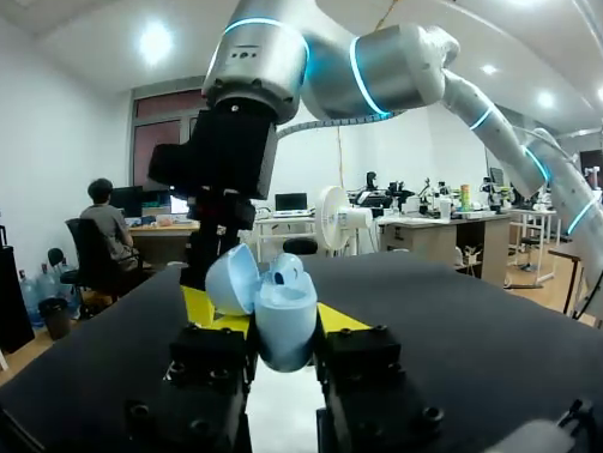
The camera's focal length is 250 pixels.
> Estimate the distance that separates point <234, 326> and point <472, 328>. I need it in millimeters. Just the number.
296
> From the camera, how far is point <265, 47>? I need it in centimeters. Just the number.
17.7
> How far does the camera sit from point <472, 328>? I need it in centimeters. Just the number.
24.1
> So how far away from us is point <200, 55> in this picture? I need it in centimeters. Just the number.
197.6
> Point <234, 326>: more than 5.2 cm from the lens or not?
Yes
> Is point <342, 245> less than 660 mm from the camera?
No
